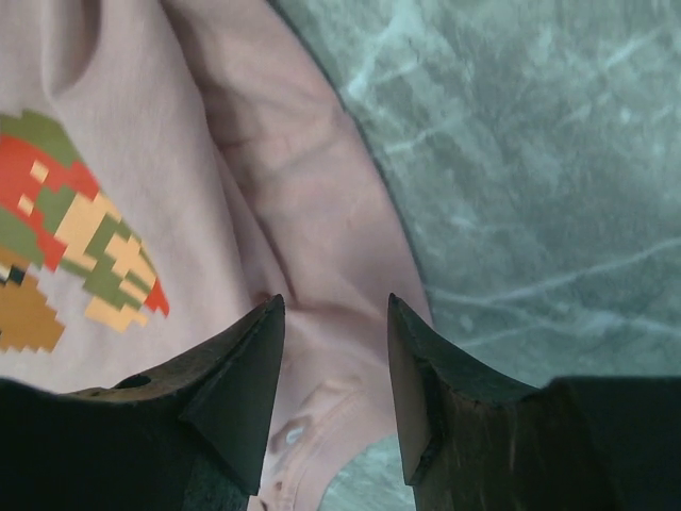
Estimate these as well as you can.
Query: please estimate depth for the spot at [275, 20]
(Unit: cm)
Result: 13.9 cm
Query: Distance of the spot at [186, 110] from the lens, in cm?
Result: 13.3 cm
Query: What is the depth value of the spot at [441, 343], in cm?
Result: 9.8 cm
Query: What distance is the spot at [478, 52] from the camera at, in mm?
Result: 136 mm
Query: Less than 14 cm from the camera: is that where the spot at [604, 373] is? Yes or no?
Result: no
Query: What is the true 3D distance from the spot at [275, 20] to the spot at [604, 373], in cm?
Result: 20.2 cm
